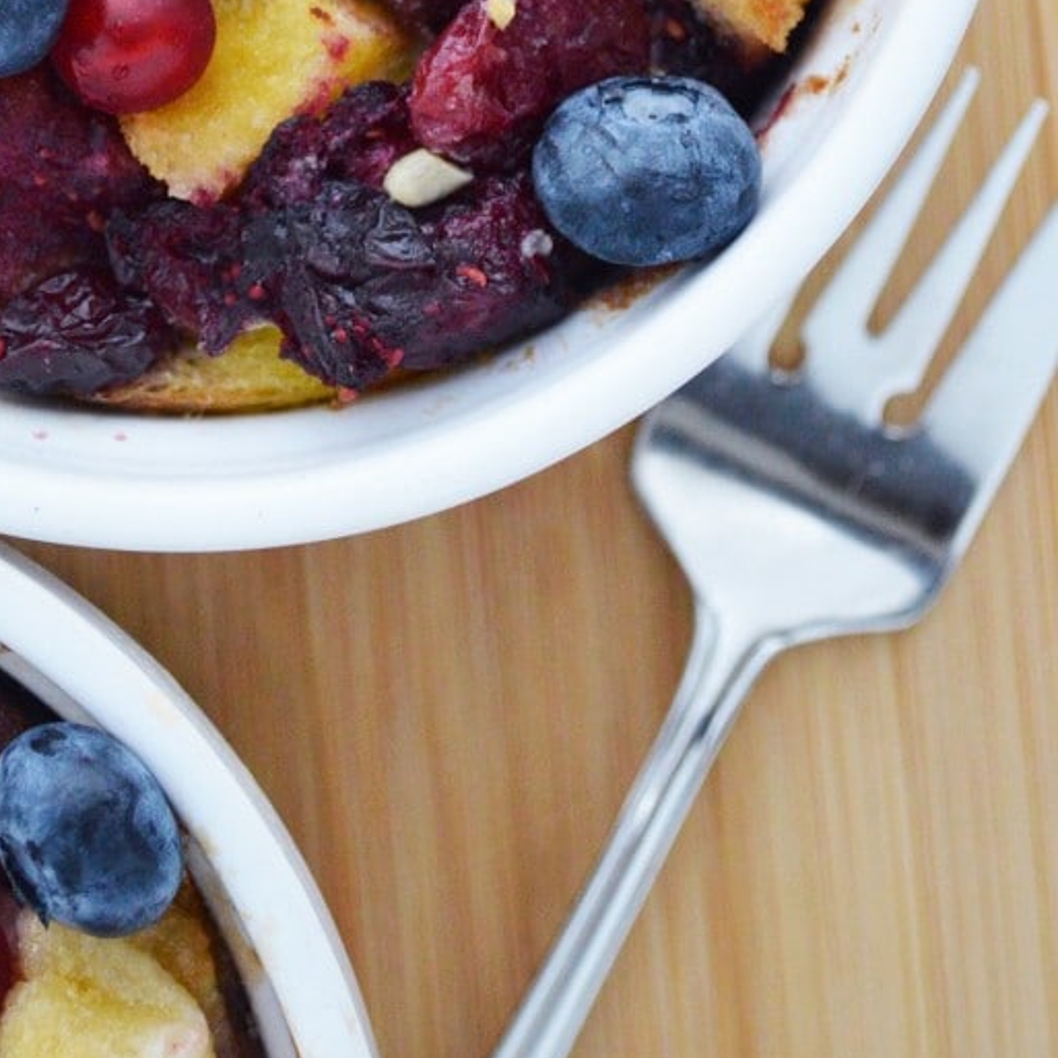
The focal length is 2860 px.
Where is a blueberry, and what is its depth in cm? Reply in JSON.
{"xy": [646, 170], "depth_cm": 18.8}
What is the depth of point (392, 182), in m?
0.196
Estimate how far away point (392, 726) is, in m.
0.229
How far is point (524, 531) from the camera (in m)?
0.229
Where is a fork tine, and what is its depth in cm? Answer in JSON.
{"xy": [881, 240], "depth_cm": 22.7}
